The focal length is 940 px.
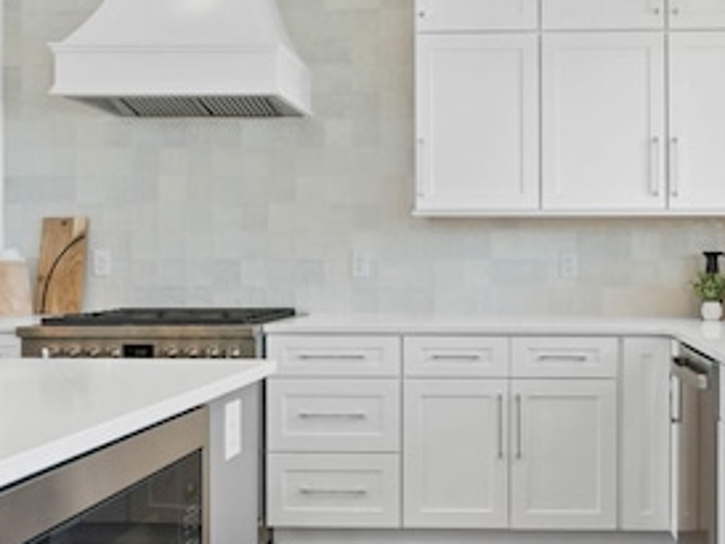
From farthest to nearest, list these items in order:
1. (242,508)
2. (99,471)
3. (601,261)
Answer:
(601,261) → (242,508) → (99,471)

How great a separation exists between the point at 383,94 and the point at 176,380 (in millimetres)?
2688

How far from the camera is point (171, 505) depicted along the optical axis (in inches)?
68.0

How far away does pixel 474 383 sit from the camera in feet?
11.6

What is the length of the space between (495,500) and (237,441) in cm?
169

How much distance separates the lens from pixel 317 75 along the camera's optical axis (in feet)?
14.2

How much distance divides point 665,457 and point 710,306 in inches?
28.8

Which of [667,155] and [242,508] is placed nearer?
[242,508]

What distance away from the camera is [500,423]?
11.5 feet

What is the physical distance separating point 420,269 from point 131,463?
2802 mm

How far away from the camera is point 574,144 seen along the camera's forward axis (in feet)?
12.3

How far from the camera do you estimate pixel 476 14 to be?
3.81 meters

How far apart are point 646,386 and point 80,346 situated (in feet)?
7.00

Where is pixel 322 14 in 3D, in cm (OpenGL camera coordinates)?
(-16, 115, -433)

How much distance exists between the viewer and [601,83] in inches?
146

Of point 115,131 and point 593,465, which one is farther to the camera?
point 115,131

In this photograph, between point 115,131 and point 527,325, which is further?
point 115,131

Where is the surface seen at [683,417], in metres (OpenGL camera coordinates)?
(1.06, -0.48, -2.97)

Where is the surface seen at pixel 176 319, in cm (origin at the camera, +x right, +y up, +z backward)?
(-71, -19, -386)

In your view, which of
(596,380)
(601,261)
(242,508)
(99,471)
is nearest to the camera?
(99,471)

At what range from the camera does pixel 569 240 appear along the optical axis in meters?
4.08

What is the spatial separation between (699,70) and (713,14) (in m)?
0.23

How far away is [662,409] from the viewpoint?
133 inches
